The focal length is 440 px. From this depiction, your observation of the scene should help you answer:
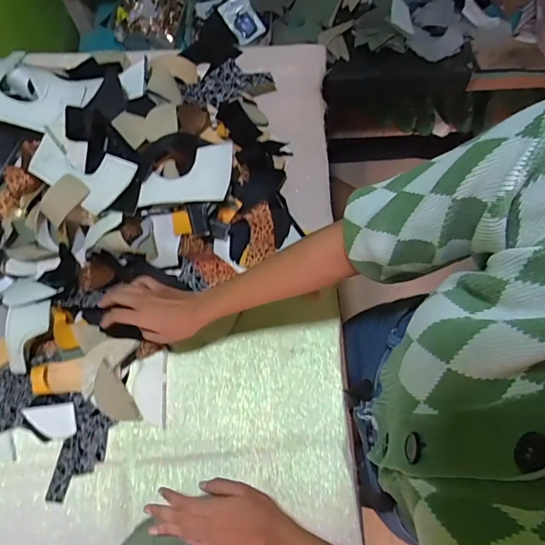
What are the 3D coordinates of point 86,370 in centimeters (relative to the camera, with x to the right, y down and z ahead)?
(-28.6, 15.0, 67.5)

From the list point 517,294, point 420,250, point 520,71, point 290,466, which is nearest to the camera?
point 517,294

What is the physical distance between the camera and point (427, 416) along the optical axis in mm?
312

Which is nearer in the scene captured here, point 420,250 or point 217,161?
point 420,250

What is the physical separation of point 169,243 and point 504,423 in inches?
21.52

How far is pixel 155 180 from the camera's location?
67.1 cm

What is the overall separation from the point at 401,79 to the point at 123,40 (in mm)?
665

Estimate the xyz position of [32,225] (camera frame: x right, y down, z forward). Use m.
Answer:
(-0.382, -0.075, 0.696)

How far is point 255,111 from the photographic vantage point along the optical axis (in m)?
0.830

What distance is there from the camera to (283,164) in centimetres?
79.9

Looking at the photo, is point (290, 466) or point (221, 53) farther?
point (221, 53)

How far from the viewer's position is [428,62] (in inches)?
39.90

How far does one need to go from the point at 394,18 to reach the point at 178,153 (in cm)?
71.8

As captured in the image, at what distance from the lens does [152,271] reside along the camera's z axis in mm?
716

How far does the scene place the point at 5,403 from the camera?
0.664 metres

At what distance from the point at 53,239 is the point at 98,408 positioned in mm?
290

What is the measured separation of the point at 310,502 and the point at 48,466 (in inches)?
15.27

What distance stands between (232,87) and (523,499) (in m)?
0.780

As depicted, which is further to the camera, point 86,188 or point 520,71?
point 520,71

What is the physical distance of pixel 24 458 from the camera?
0.649 meters

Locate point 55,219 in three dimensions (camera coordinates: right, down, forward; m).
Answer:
(-0.347, -0.085, 0.700)

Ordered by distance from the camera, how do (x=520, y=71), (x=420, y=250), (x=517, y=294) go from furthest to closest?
(x=520, y=71)
(x=420, y=250)
(x=517, y=294)

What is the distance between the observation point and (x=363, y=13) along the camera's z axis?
3.409 ft
